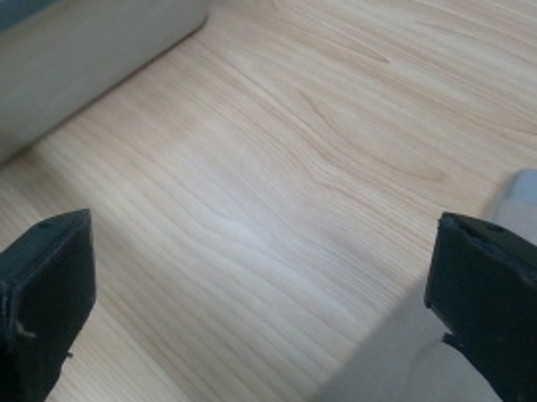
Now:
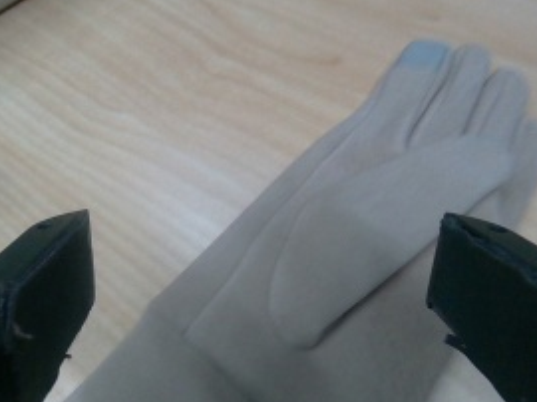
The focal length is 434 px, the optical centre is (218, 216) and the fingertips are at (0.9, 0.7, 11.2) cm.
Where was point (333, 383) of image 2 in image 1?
out of view
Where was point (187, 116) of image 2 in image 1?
[296, 229]
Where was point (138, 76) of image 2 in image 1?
[244, 178]
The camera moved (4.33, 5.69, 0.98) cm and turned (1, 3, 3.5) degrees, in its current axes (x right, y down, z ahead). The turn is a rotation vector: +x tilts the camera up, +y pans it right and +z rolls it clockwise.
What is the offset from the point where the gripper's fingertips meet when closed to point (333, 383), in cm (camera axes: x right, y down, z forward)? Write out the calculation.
Same point in image 1: out of view, so can't triangulate
Depth by eye ≈ 13.3 cm
Right of the camera = (x - centre x) * depth / focal length = (333 - 218) * 13.3 / 434 = 3.5 cm
Down from the camera = (y - centre y) * depth / focal length = (383 - 216) * 13.3 / 434 = 5.1 cm
From the fingertips = (right, down, depth) - fingertips = (3.5, 5.1, 13.3) - (0.9, 0.7, 11.2) = (2.6, 4.4, 2.1) cm
Is that point where the fingertips would close? no
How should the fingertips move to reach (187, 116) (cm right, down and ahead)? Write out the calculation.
Same point in image 1: (296, 229)
Lens distortion: small
Corrected for the turn = (296, 229) rotated by (-1, -3, -3.5) degrees = (274, 232)
Parallax in y = 232 - 116 = 116 px
Pixels from centre = 232 - 216 = 16 px
Depth = (focal length * move down - pixels from centre * move ahead) / parallax = (434 * 5.69 - 16 * 0.98) / 116 = (2469.46 - 15.68) / 116 = 2453.78 / 116 = 21.2 cm
Right of the camera = (x - centre x) * depth / focal length = (187 - 218) * 21.2 / 434 = -1.5 cm
Down from the camera = (y - centre y) * depth / focal length = (116 - 216) * 21.2 / 434 = -4.9 cm
From the fingertips = (right, down, depth) - fingertips = (-1.5, -4.9, 21.2) - (0.9, 0.7, 11.2) = (-2.4, -5.6, 10.0) cm
Is that point where the fingertips would close? no
